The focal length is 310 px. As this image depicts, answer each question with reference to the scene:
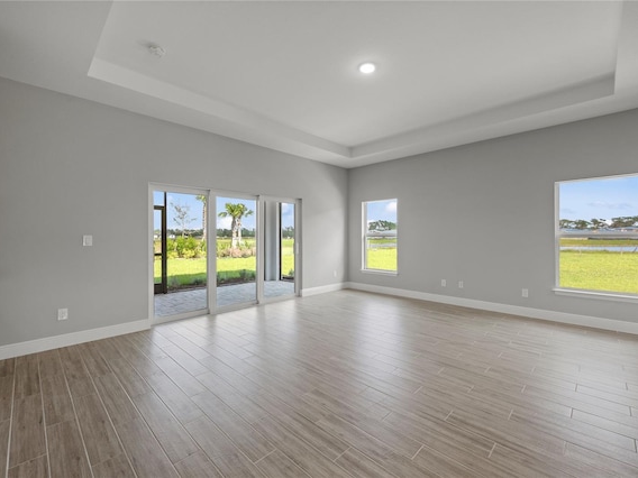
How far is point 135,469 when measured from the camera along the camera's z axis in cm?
172

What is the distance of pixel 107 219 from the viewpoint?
399cm

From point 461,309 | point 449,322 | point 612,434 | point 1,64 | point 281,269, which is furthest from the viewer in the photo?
point 281,269

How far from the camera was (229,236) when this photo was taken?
533 centimetres

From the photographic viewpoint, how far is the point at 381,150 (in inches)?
232

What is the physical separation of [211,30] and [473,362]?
3971 millimetres

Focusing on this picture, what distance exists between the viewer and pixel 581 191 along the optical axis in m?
4.33

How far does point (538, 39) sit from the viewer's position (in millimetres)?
2814

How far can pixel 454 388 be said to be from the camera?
253 cm

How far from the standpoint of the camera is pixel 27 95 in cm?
347

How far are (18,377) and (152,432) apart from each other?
5.90ft

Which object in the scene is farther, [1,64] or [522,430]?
[1,64]

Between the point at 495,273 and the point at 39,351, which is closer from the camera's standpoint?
the point at 39,351

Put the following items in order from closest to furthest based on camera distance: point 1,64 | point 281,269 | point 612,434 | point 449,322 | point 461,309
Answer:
point 612,434 < point 1,64 < point 449,322 < point 461,309 < point 281,269

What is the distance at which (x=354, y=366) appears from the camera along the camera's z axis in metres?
3.00

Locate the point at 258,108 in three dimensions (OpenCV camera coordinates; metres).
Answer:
(-0.85, -1.87, 4.48)

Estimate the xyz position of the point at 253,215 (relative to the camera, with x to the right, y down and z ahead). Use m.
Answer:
(-1.17, -0.42, 5.67)

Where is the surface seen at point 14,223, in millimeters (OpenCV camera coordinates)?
(-3185, -160, 3385)

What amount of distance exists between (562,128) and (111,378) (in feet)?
20.5

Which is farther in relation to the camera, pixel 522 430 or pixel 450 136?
pixel 450 136

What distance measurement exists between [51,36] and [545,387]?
198 inches

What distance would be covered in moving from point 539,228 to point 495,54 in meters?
2.78

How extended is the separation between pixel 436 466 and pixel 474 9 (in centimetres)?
324
